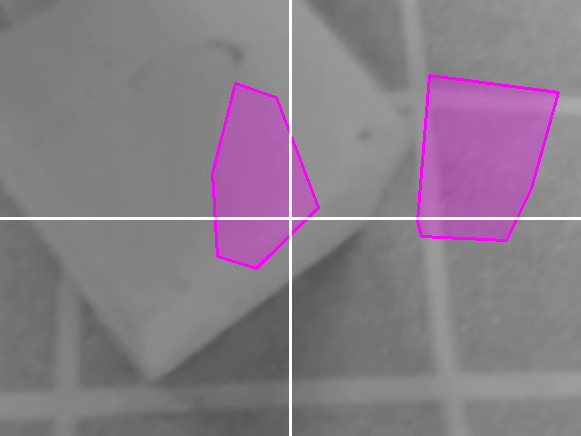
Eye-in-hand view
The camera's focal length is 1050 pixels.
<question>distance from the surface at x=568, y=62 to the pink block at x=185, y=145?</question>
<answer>85mm</answer>
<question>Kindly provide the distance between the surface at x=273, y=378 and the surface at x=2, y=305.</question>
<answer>35mm</answer>
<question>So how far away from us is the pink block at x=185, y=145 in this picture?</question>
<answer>105mm</answer>
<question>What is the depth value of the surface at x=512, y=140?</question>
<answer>161mm</answer>
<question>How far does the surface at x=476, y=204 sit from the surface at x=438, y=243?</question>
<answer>10mm</answer>
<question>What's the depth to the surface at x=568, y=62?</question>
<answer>168mm</answer>
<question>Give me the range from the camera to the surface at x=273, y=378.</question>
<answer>137mm</answer>
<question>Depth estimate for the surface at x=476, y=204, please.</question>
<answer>154mm</answer>
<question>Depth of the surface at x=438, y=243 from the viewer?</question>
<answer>149mm</answer>
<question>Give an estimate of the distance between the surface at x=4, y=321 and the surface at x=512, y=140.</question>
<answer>79mm</answer>
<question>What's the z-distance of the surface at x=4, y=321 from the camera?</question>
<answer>135mm</answer>
